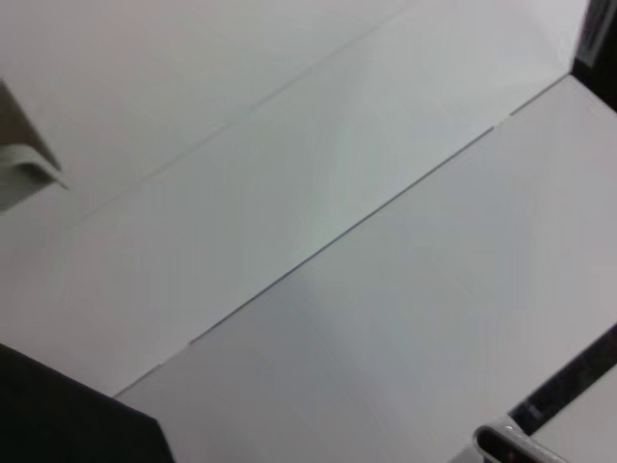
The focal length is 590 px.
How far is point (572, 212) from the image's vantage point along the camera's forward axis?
40.02 inches

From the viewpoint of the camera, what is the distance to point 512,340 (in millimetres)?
933

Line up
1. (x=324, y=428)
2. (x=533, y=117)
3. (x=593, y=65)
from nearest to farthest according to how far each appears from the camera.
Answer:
(x=324, y=428)
(x=533, y=117)
(x=593, y=65)

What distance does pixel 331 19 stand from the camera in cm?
66.7

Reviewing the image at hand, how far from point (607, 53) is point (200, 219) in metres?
2.576

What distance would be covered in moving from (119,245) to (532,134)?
2.497 ft

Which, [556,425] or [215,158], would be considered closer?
[215,158]

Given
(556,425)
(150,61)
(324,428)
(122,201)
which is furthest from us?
(556,425)

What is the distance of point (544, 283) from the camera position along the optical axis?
968 millimetres

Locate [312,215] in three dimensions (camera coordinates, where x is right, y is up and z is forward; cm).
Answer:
(1.7, 3.0, 93.0)

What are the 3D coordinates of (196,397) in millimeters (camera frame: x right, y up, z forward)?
(-165, -255, 918)

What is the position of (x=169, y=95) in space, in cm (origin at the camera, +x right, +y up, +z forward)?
(-13.7, 14.4, 60.8)

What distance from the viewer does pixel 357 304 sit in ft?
3.175

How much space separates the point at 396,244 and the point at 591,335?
0.332 meters

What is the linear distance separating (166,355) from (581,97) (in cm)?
88.4

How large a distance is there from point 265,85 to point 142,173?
0.173m

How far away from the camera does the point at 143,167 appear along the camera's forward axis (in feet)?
2.157

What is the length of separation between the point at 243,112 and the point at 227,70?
0.067m

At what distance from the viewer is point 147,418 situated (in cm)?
89.0

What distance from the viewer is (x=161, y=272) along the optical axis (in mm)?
807

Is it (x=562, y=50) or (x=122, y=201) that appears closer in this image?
(x=122, y=201)

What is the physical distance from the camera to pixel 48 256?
26.35 inches

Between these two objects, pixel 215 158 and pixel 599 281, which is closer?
pixel 215 158
